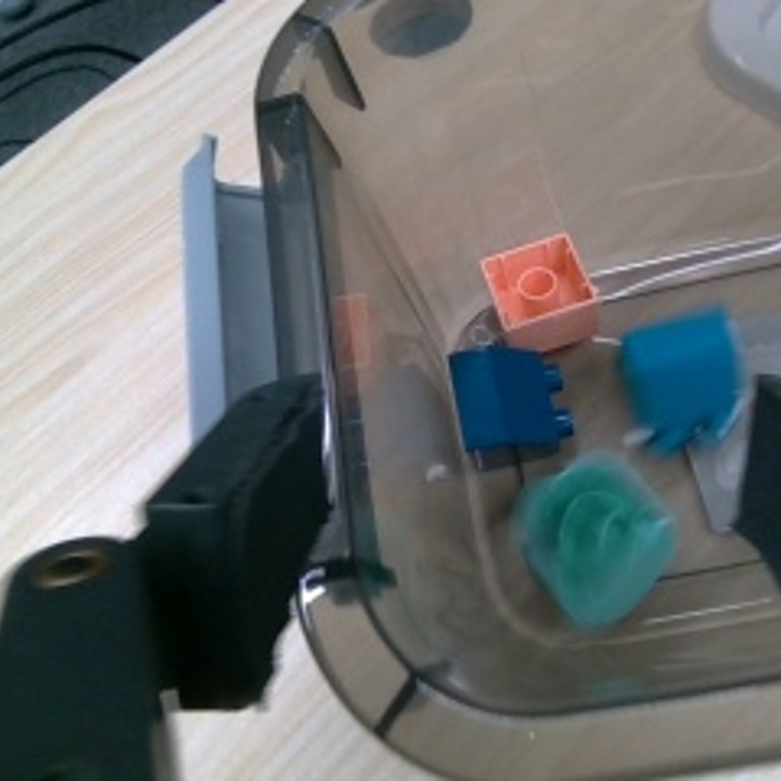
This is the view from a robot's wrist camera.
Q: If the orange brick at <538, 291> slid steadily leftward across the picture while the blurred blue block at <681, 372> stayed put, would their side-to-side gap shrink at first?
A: No
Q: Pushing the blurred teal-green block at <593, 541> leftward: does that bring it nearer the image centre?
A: Yes
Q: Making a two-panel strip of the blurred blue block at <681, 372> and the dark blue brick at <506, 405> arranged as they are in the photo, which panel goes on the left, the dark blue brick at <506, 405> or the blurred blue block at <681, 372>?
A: The dark blue brick
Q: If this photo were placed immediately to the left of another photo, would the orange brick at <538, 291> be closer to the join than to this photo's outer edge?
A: Yes
